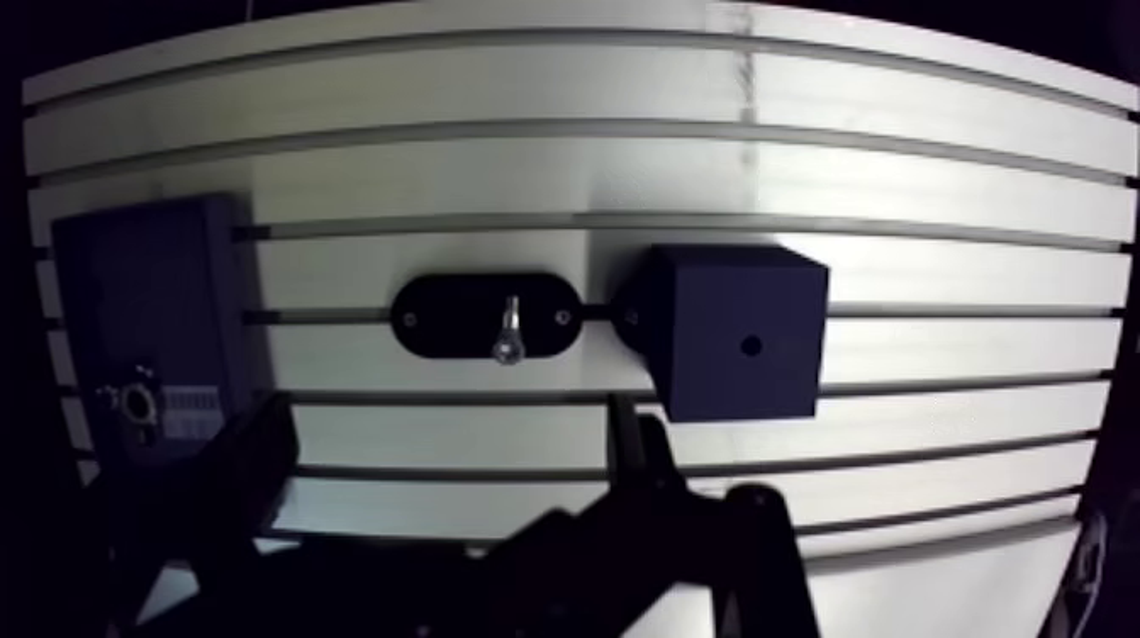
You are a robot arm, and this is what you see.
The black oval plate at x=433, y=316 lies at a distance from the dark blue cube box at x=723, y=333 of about 6.0 in.
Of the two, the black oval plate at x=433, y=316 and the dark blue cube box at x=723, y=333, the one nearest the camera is the dark blue cube box.
